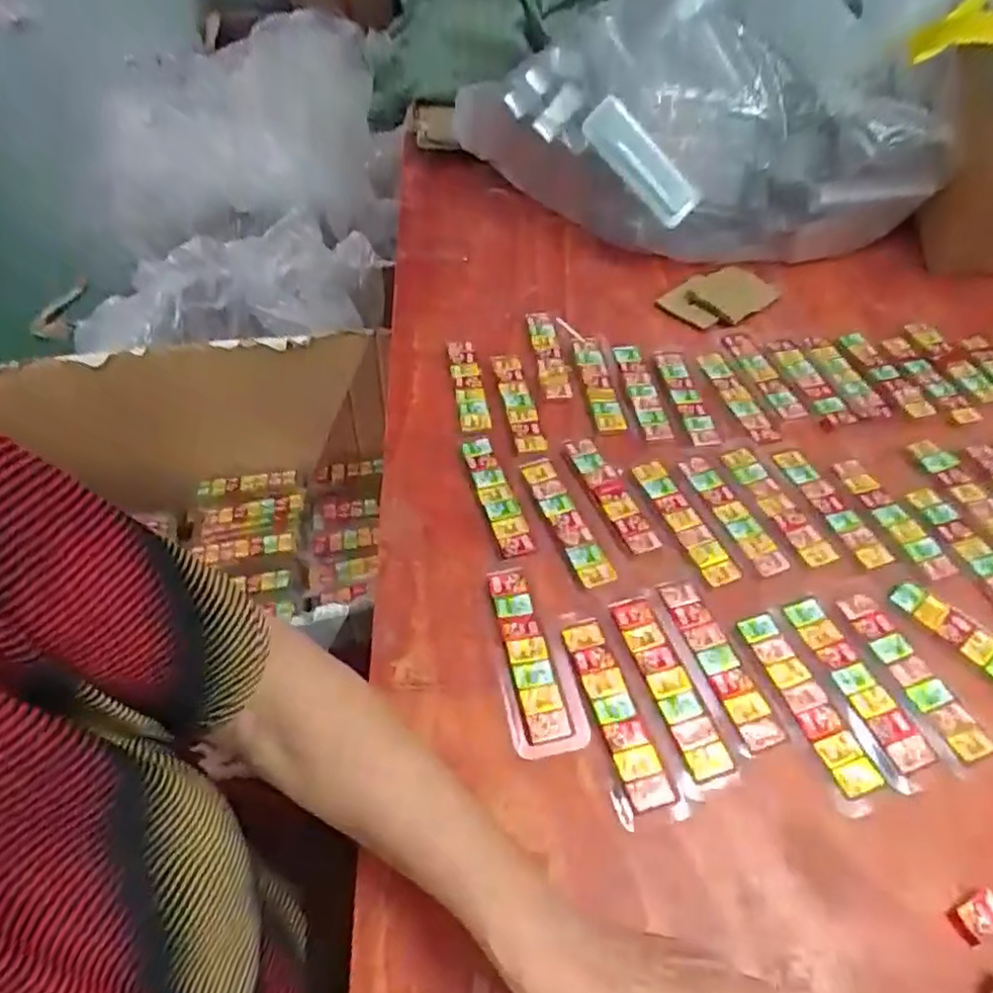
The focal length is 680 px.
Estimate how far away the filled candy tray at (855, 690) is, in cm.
43.4
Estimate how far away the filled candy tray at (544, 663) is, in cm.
44.0
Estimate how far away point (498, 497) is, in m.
0.52
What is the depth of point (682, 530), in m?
0.51
